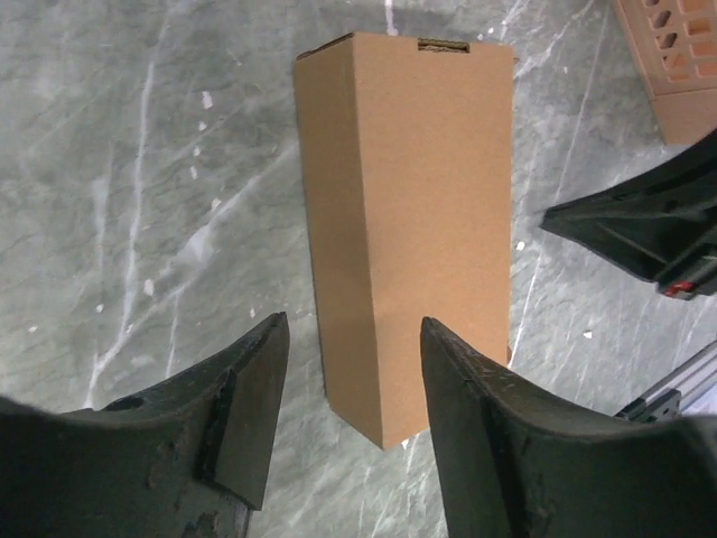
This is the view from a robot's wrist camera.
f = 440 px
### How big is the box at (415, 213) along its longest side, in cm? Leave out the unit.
18.0

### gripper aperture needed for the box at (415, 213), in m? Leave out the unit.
0.104

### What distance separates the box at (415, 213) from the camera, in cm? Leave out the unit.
19.1

